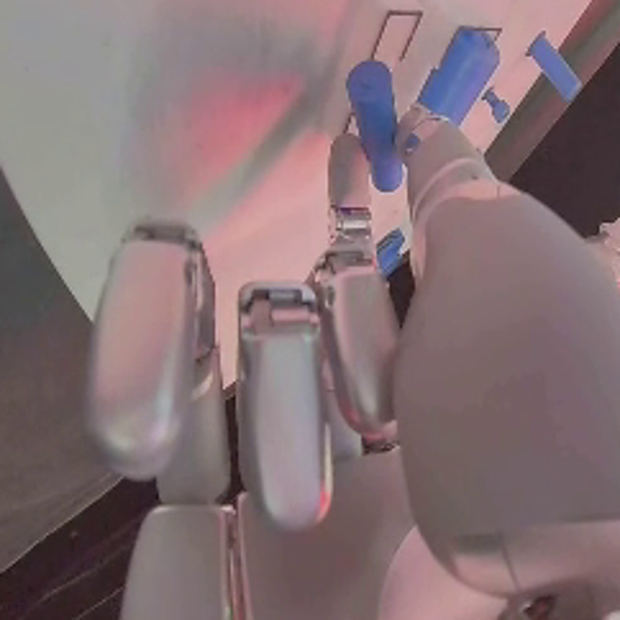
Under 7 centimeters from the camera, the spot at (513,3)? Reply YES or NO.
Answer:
NO
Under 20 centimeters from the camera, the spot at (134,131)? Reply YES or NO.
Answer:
YES
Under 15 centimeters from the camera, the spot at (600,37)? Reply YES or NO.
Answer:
NO
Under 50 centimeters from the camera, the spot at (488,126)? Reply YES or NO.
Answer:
YES
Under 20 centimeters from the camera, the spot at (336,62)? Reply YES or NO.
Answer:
YES
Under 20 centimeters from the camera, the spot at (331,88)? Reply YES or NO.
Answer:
YES
